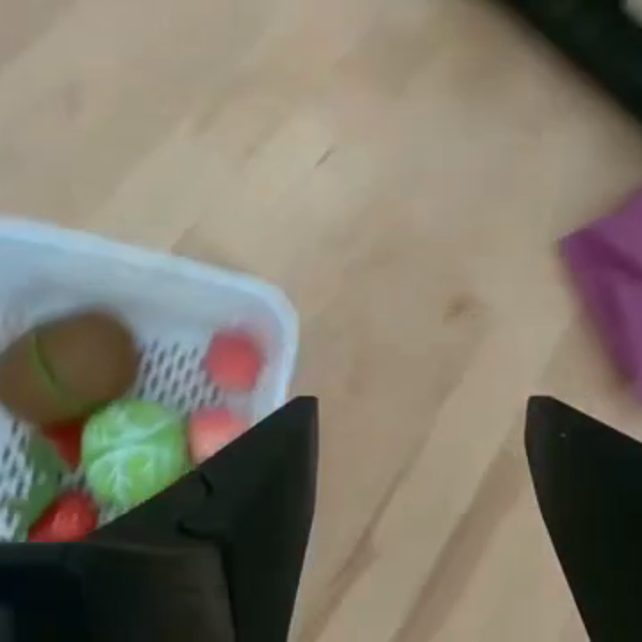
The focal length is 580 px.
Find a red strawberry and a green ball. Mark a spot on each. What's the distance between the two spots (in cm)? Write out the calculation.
Red strawberry: pixel (234, 359), depth: about 30.8 cm
Green ball: pixel (134, 453), depth: about 26.5 cm
Offset across the image: about 5.4 cm
Depth offset = 30.8 - 26.5 = 4.3 cm
Distance = sqrt(offset across the image^2 + depth offset^2) = sqrt(5.4^2 + 4.3^2) = 6.9 cm
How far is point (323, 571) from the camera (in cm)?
32.0
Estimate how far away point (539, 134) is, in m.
0.42
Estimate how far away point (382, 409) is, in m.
0.35
